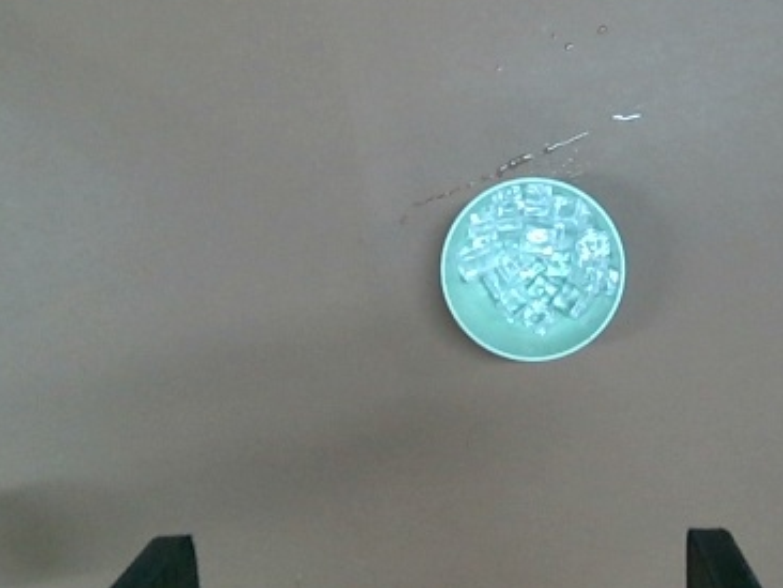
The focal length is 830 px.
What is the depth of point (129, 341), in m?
0.664
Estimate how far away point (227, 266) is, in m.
0.658
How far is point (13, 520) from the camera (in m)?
0.677
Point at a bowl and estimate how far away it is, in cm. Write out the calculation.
Pixel: (463, 302)
Opposite edges: (441, 270), (625, 270)
Apparent size = 625 − 441 = 184 px
Real size ≈ 13.5 cm
Distance from the camera = focal length × real size ÷ apparent size = 830 × 13.5 ÷ 184 = 60.9 cm
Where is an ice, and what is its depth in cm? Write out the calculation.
Pixel: (535, 261)
Opposite edges: (484, 200), (591, 307)
Apparent size = √((591 − 484)² + (307 − 200)²) = 151 px
Real size ≈ 11.3 cm
Distance from the camera = focal length × real size ÷ apparent size = 830 × 11.3 ÷ 151 = 62.1 cm
